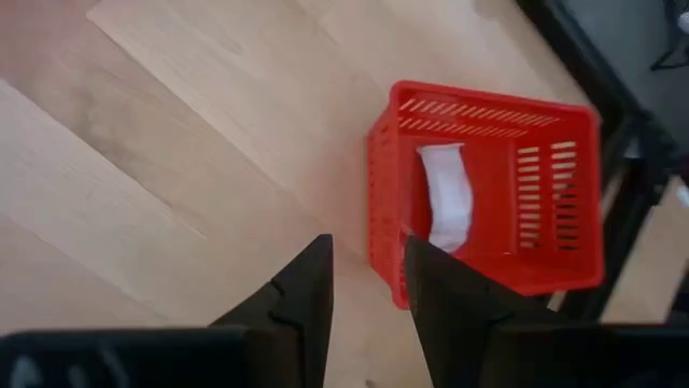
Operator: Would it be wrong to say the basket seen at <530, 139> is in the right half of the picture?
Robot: no
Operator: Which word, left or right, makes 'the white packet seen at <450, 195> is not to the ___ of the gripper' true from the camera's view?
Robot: left
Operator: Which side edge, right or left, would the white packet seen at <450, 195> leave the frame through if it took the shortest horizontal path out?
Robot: right
